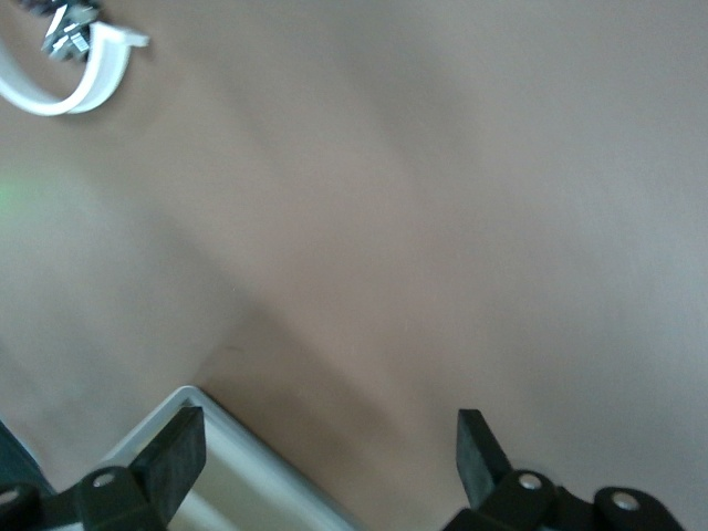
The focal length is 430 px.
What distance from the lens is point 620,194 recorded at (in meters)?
0.253

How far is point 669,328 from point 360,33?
0.271m

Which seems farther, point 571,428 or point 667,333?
point 571,428

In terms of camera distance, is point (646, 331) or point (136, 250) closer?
point (646, 331)

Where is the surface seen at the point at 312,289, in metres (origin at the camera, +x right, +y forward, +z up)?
(-0.037, 0.355, -0.016)

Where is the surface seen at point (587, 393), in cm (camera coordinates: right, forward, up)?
(16.7, 30.9, -8.9)

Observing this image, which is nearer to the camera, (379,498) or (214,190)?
(214,190)

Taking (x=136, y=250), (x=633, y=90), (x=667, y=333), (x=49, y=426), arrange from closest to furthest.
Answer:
(x=633, y=90) → (x=667, y=333) → (x=136, y=250) → (x=49, y=426)

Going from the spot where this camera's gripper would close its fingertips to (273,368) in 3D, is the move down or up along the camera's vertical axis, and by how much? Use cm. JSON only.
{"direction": "down", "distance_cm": 3.1}

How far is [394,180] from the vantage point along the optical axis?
296 mm

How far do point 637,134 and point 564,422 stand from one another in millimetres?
210

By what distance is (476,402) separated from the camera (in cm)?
34.4

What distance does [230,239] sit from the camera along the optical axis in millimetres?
364

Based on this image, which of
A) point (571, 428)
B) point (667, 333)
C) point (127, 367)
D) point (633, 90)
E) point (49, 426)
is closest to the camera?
point (633, 90)

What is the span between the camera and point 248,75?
0.302 m

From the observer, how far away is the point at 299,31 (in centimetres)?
27.8

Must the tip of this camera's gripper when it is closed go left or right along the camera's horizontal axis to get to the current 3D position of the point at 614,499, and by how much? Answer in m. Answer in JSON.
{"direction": "right", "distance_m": 0.069}

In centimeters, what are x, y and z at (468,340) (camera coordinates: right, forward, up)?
(8.4, 32.5, -5.3)

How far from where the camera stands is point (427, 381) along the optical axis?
352 mm

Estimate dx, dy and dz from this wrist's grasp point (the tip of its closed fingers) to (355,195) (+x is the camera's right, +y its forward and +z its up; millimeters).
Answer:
(9, 146, 116)

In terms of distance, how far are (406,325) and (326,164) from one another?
0.138m

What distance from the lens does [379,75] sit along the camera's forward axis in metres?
0.272

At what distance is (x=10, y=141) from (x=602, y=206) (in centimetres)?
51.0

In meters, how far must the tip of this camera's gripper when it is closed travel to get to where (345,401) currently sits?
0.235

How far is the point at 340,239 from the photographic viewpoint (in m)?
0.328

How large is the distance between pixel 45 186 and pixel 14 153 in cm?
4.2

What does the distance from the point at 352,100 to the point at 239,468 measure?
0.381 m
